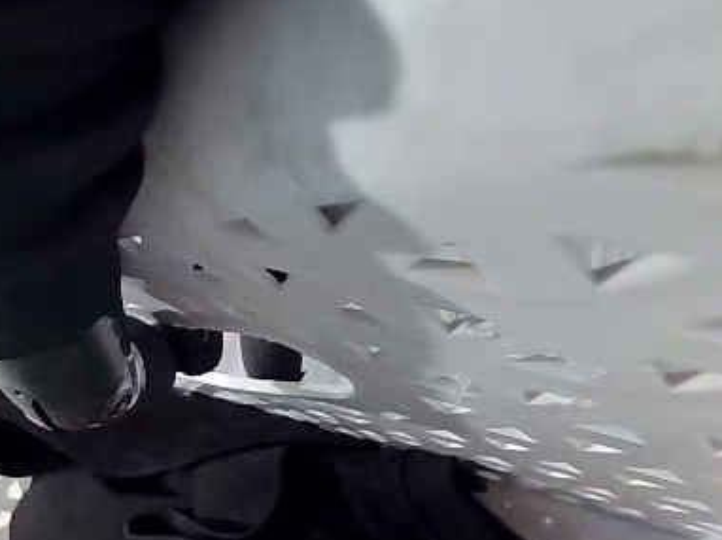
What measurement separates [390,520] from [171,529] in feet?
0.201

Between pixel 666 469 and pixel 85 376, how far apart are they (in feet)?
0.320

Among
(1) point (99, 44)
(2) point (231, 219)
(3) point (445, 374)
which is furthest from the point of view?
(3) point (445, 374)

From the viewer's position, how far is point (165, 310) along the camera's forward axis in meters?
0.103

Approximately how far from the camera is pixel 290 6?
0.043m

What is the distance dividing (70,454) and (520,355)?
0.422 ft

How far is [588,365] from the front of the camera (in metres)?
0.076

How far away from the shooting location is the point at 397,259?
6.5 centimetres

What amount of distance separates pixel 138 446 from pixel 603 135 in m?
0.142

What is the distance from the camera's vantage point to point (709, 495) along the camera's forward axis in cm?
10.9

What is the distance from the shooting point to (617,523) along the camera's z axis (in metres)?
0.159

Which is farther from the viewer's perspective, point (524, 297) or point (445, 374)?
point (445, 374)

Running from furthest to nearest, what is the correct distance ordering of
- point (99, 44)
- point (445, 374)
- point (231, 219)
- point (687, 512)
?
point (687, 512) > point (445, 374) > point (231, 219) > point (99, 44)

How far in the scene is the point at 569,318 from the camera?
6.7cm

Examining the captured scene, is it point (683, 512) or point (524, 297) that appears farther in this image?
point (683, 512)

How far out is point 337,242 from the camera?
65 millimetres

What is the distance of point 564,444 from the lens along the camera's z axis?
0.362ft

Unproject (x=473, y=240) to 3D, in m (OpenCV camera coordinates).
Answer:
(0.011, -0.003, 0.058)

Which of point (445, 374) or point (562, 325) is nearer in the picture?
point (562, 325)

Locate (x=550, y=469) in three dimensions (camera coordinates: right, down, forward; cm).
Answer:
(4.2, 4.4, 13.0)

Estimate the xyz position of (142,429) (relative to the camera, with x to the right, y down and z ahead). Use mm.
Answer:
(-60, 44, 147)

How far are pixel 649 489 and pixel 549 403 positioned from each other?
4.4 cm
